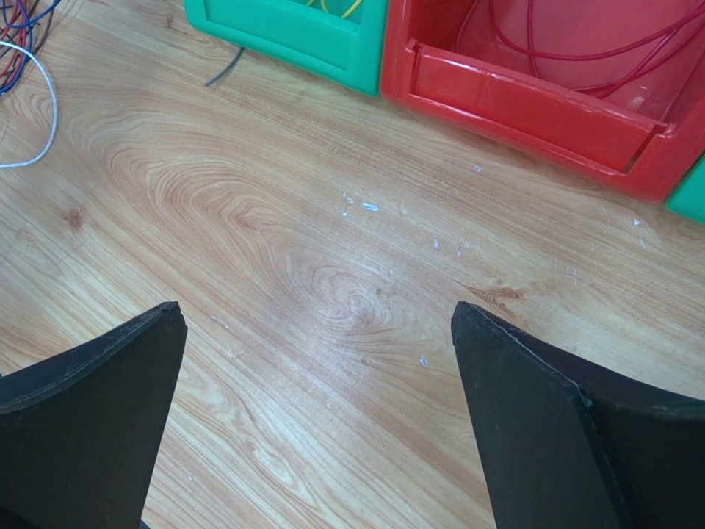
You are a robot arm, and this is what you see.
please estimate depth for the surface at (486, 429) roughly 4.8 in
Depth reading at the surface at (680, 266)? roughly 7.8 in
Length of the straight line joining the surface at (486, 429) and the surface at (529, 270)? roughly 4.3 in
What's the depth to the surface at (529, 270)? roughly 8.4 in
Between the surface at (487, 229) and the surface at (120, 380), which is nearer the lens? the surface at (120, 380)
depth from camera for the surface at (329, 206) roughly 9.7 in
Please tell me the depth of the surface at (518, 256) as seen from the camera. roughly 8.5 in
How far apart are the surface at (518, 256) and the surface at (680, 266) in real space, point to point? roughly 2.4 in
